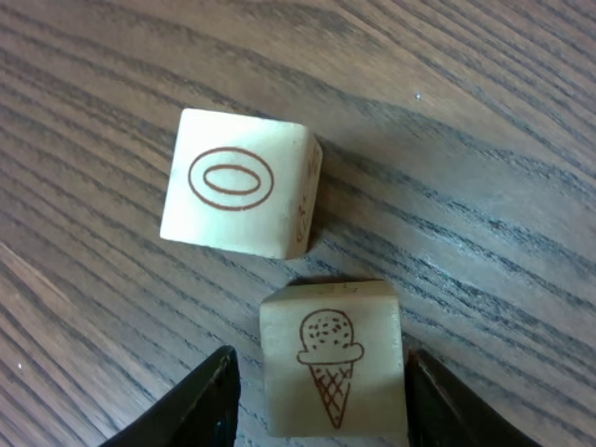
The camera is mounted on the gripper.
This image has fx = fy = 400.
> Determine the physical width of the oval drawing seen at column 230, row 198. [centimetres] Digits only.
1.9
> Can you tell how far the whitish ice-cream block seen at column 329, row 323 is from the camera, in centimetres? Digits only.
8.4
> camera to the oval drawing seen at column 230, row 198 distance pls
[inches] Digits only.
3.5
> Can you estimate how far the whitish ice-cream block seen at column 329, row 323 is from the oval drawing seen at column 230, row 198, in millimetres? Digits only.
34
